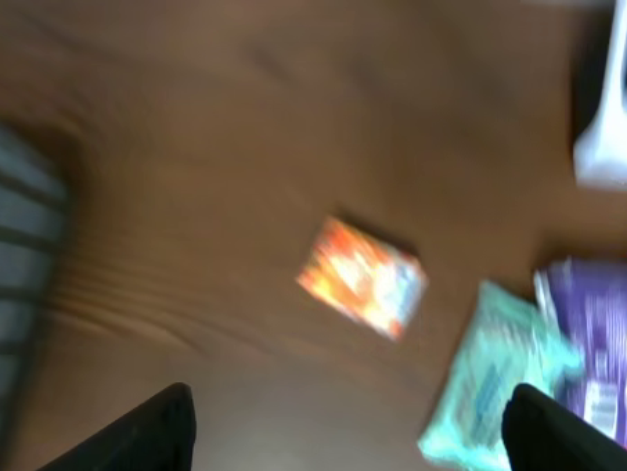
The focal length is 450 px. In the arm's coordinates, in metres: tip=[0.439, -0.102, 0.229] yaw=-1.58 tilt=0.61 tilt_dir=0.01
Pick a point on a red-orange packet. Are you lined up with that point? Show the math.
Red-orange packet: pixel (360, 274)
Going straight down, the gripper lands at: (347, 343)
Error right in the image ≈ 0.009 m
Error up in the image ≈ 0.049 m
Image right, in the arm's axes = (cos(yaw), sin(yaw)) = (cos(-1.58), sin(-1.58)) = (-0.009, -1.000)
Image up, in the arm's axes = (-sin(yaw), cos(yaw)) = (1.000, -0.009)
Move = error right · image right + error up · image up = 0.009 · (-0.009, -1.000) + 0.049 · (1.000, -0.009) = (0.049, -0.009) m
Goal = tip + move = (0.439, -0.102) + (0.049, -0.009) = (0.488, -0.111) m
Length of the move = √(0.049² + (-0.009)²) = 0.050 m
Lined up (within 0.02 m)? 0.050 ≥ 0.02, so no
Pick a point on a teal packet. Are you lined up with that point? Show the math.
Teal packet: pixel (514, 352)
Going straight down, the gripper lands at: (347, 343)
Error right in the image ≈ 0.110 m
Error up in the image ≈ -0.003 m
Image right, in the arm's axes = (cos(yaw), sin(yaw)) = (cos(-1.58), sin(-1.58)) = (-0.009, -1.000)
Image up, in the arm's axes = (-sin(yaw), cos(yaw)) = (1.000, -0.009)
Move = error right · image right + error up · image up = 0.110 · (-0.009, -1.000) + (-0.003) · (1.000, -0.009) = (-0.004, -0.110) m
Goal = tip + move = (0.439, -0.102) + (-0.004, -0.110) = (0.435, -0.212) m
Length of the move = √((-0.004)² + (-0.110)²) = 0.110 m
Lined up (within 0.02 m)? 0.110 ≥ 0.02, so no
